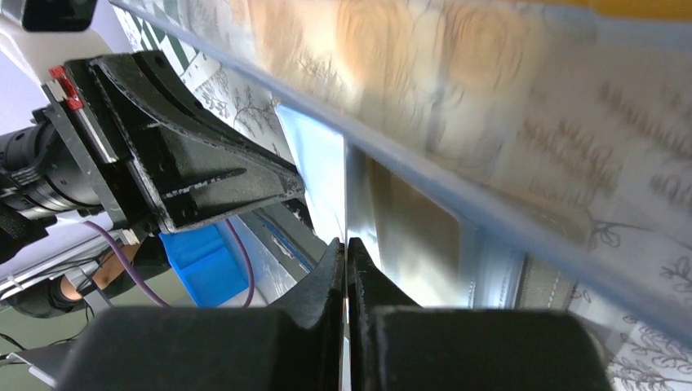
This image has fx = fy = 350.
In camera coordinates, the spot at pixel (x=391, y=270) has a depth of 19cm.
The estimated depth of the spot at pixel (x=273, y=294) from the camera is 58cm.
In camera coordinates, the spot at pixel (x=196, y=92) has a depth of 36cm.
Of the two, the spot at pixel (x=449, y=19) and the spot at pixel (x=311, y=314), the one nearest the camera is the spot at pixel (x=311, y=314).
